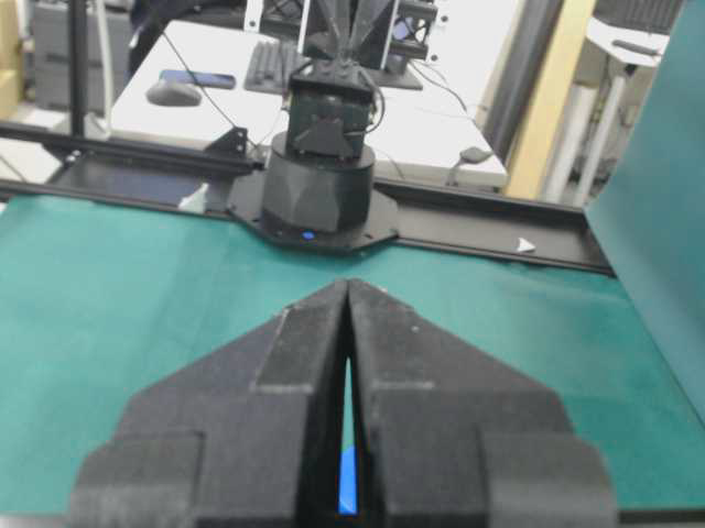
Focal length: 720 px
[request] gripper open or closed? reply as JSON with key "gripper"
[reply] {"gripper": "closed"}
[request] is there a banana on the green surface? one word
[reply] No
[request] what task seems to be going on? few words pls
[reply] unclear, maybe handling a blue object
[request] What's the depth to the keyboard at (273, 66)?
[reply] around 134.3 cm
